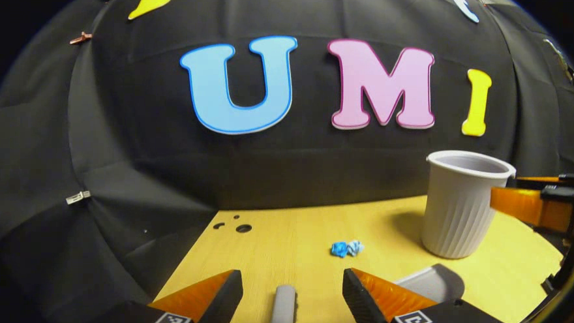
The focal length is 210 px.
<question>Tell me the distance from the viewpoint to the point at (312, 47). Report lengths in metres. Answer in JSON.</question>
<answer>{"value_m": 0.512}</answer>
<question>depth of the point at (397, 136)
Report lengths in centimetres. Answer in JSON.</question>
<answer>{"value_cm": 62.6}</answer>
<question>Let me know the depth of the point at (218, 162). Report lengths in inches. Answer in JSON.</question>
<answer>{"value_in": 25.5}</answer>
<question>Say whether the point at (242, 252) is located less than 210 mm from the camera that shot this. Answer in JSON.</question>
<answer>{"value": false}</answer>
